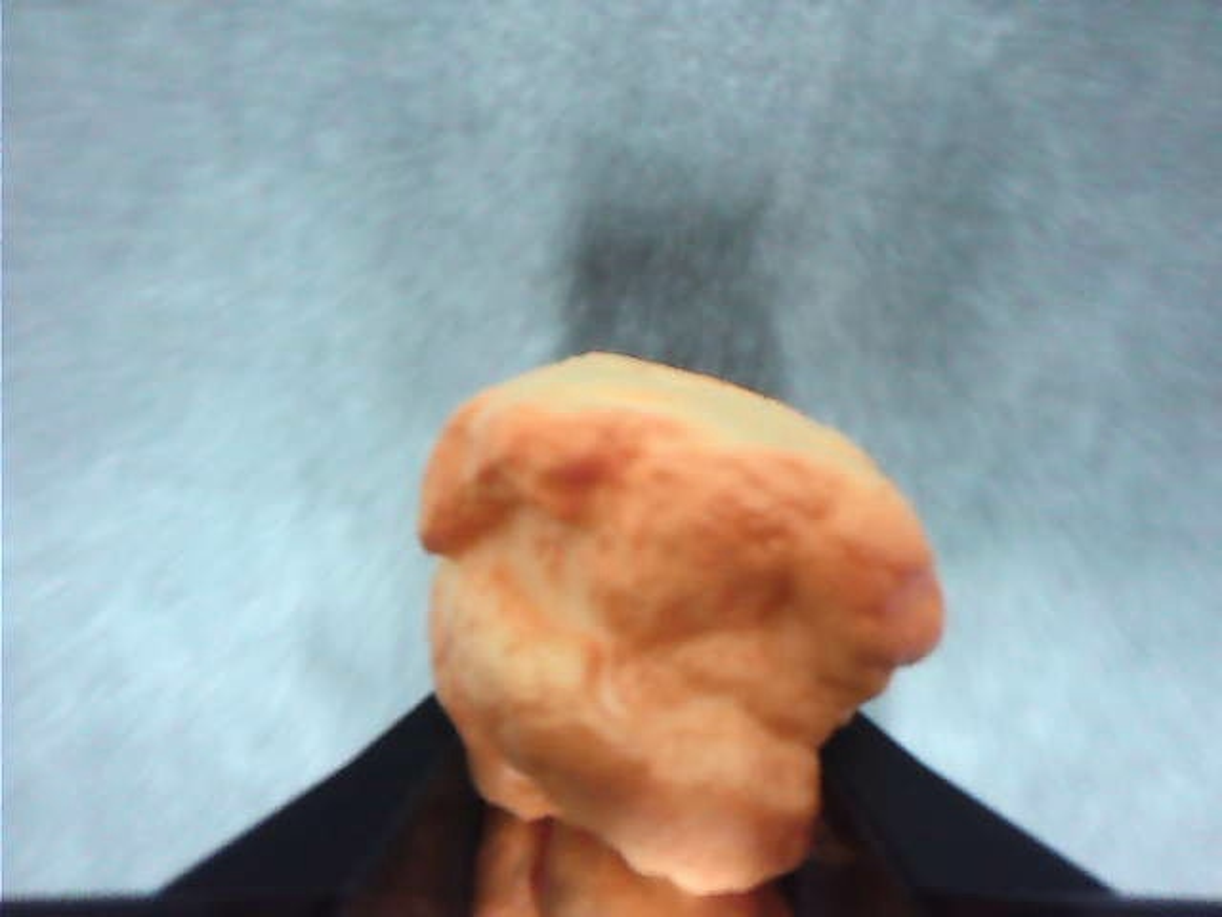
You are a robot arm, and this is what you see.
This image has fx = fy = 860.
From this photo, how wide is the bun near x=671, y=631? About 46 mm
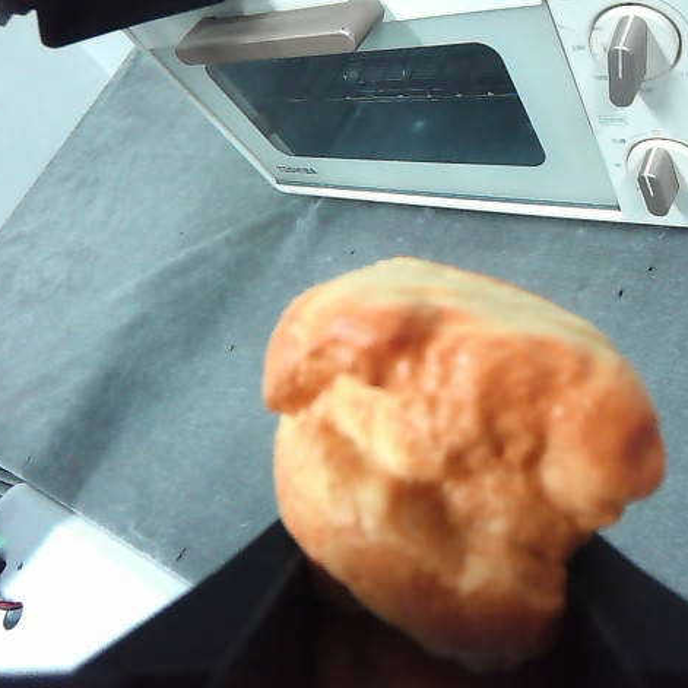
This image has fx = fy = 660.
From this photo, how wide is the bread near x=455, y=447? About 48 mm
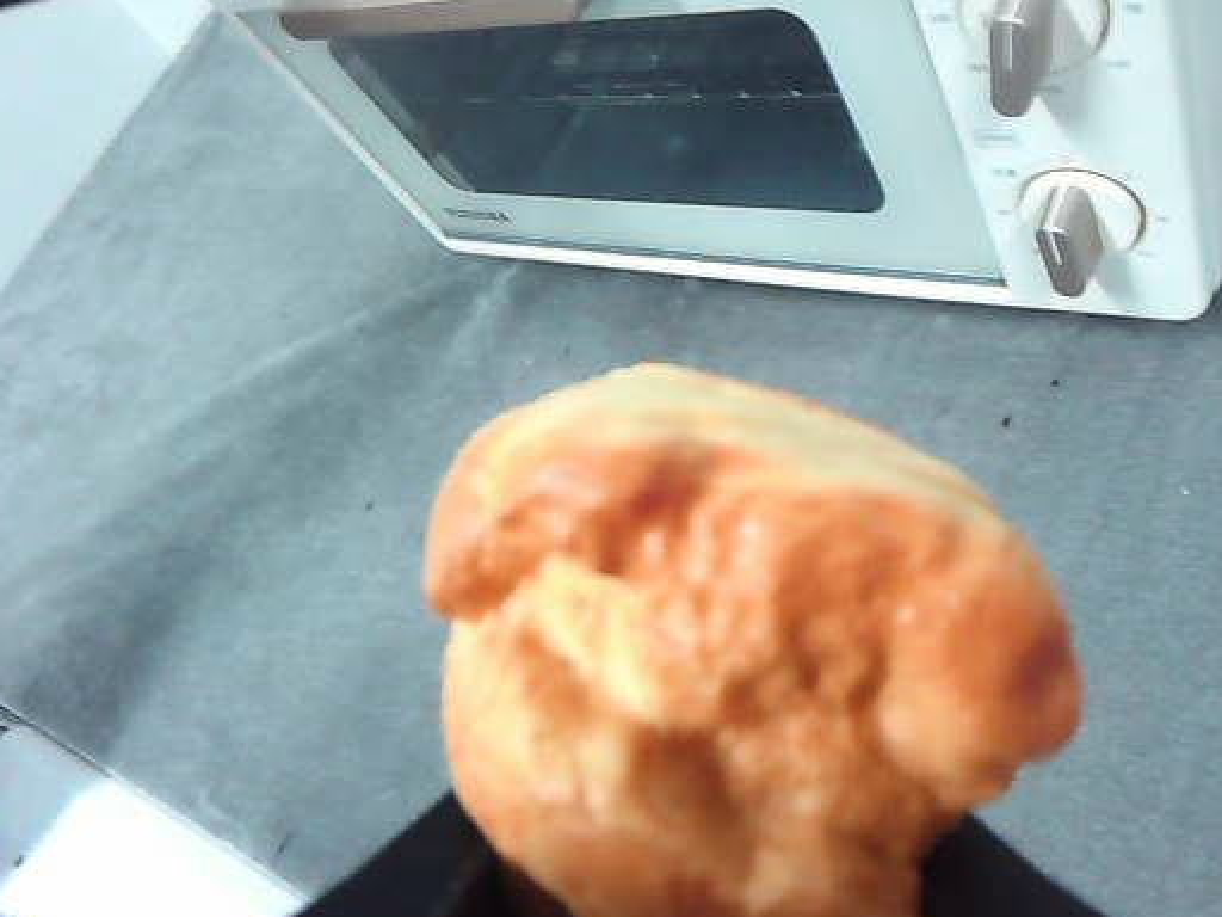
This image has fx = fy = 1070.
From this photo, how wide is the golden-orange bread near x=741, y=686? About 48 mm
